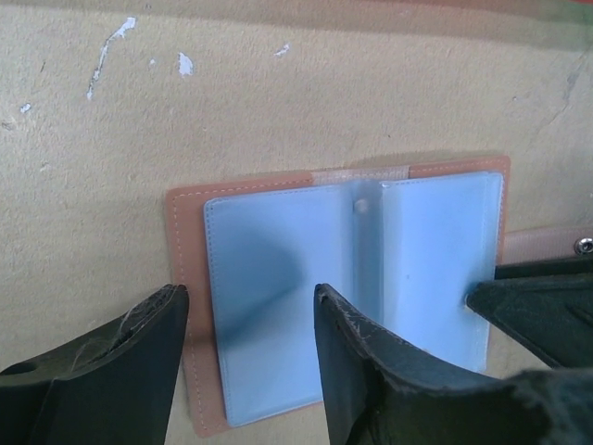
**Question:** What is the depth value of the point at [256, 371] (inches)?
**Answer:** Approx. 6.6 in.

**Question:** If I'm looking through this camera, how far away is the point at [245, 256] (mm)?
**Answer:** Approx. 156 mm.

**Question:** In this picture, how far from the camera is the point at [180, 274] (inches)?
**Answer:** Approx. 5.9 in.

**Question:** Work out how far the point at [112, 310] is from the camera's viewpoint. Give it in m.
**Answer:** Approx. 0.144 m.

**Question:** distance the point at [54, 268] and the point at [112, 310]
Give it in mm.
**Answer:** Approx. 25 mm.

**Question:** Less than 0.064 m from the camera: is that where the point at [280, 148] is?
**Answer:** No.

